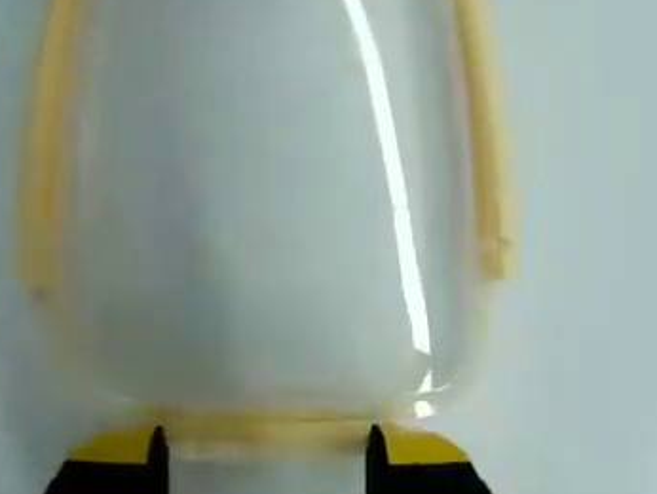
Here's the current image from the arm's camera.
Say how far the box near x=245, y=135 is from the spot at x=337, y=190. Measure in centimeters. 3.2 cm
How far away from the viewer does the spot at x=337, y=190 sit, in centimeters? 12.1 cm
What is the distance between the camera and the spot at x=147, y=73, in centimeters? 11.1 cm
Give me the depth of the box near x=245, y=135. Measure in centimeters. 11.7 cm
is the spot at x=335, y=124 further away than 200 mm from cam No
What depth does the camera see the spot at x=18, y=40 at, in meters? 0.102 m
